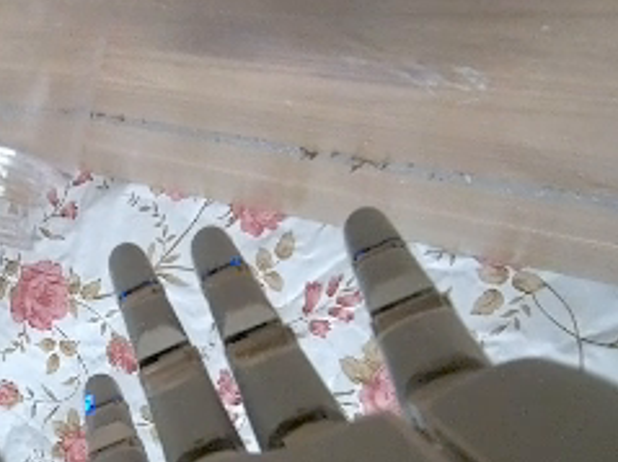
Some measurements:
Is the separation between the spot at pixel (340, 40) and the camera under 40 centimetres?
Yes.
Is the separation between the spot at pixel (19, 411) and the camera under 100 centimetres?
Yes.
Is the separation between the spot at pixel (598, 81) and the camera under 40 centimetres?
Yes.
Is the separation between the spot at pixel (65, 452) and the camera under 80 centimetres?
Yes.
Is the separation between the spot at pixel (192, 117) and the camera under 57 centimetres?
Yes.
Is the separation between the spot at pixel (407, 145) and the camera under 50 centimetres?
Yes.
